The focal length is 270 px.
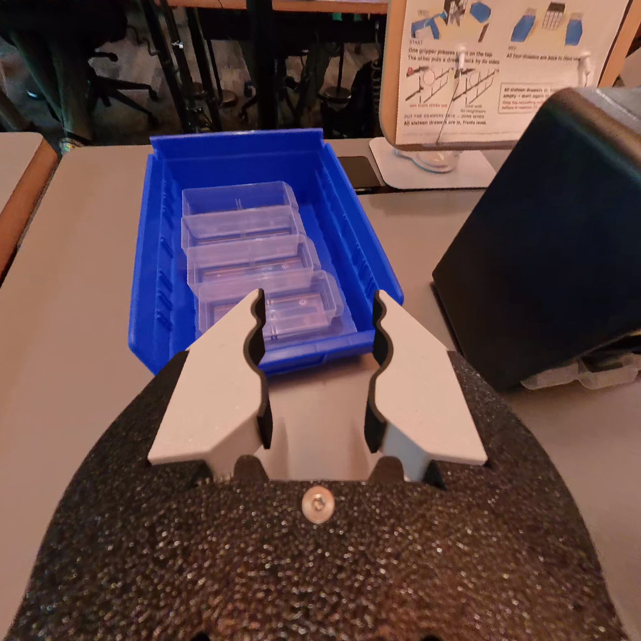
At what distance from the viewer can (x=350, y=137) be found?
1.86 m

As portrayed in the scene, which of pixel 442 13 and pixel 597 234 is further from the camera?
pixel 442 13

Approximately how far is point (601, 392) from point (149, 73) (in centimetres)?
330.0

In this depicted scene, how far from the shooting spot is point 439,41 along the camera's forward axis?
31.5 centimetres

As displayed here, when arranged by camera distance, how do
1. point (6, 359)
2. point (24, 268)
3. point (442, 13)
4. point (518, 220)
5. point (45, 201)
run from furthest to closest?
point (45, 201), point (24, 268), point (442, 13), point (6, 359), point (518, 220)

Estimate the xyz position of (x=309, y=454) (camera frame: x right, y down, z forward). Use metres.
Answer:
(-0.010, 0.125, 0.252)

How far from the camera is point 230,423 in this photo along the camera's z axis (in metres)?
0.07

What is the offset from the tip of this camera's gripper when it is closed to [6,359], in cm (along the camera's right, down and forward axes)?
(-32.3, 5.4, 12.4)

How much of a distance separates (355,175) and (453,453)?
512 millimetres

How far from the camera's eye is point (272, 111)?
0.67 meters

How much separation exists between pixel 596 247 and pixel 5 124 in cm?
276.4

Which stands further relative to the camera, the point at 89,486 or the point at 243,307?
the point at 243,307

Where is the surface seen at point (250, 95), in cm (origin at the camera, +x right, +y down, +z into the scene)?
(-54.3, -175.7, 209.8)

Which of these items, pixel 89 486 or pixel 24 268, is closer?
pixel 89 486

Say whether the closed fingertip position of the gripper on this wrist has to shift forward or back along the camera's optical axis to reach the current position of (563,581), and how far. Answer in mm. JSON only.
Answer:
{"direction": "back", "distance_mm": 108}

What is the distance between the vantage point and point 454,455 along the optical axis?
0.205 ft

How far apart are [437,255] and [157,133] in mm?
2170

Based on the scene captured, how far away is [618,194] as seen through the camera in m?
0.15

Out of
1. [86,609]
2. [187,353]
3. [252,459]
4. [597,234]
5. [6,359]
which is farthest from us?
[6,359]

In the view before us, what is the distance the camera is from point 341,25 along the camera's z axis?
1210 millimetres

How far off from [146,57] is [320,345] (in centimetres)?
345.4

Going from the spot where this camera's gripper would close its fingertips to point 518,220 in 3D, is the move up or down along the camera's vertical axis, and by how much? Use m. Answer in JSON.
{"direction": "up", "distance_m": 0.068}

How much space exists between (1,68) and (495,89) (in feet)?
9.11

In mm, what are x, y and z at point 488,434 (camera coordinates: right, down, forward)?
(42, 28, 67)

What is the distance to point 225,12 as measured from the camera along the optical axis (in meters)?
1.09

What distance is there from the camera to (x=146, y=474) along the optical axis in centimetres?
5.8

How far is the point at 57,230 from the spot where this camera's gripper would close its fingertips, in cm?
43.5
